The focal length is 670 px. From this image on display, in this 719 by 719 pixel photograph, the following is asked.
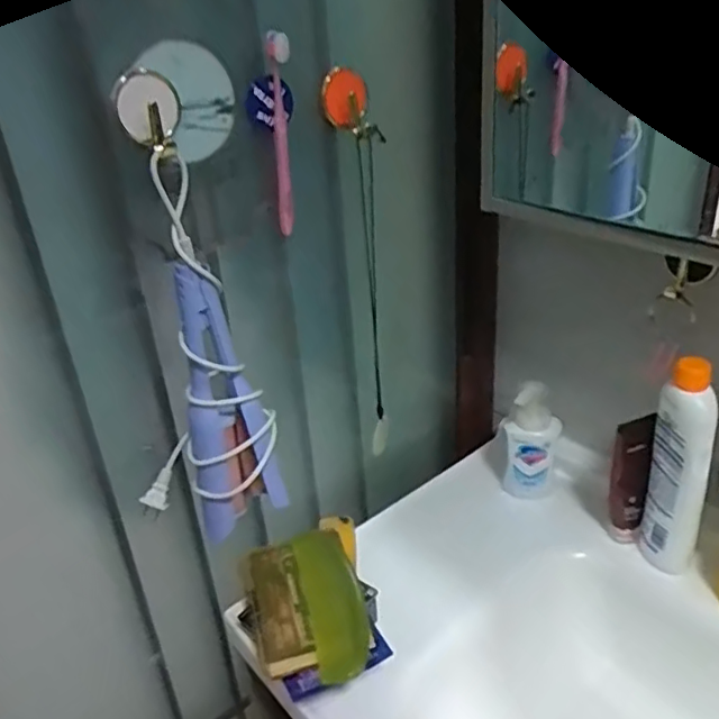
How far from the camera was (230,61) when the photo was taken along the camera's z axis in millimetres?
649

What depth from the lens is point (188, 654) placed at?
834mm

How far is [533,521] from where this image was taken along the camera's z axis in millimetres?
852

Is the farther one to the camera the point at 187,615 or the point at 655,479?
the point at 187,615

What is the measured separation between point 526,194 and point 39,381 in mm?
620

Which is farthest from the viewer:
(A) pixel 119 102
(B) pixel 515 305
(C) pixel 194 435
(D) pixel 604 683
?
(B) pixel 515 305

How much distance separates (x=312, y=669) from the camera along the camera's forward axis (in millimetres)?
619

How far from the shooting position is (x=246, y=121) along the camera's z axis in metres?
0.623

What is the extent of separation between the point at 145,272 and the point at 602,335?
567 mm

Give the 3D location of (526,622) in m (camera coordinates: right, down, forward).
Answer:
(0.189, 0.298, 0.757)

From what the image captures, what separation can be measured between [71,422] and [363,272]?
363mm

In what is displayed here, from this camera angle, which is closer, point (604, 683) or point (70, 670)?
point (604, 683)

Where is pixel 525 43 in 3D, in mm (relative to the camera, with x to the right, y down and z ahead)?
(195, -371, 786)

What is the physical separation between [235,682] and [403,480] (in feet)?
1.102

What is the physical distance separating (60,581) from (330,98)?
67.1cm

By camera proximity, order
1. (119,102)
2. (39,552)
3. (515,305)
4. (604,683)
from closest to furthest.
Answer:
(119,102) → (604,683) → (39,552) → (515,305)

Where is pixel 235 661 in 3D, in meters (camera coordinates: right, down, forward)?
(-0.154, 0.374, 0.829)

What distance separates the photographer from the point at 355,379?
83.4 cm

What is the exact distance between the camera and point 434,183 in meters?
0.819

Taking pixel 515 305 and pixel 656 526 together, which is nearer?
pixel 656 526

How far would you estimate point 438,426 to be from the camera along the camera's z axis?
3.087ft

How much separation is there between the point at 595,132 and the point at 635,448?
477mm

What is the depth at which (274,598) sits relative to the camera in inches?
27.52
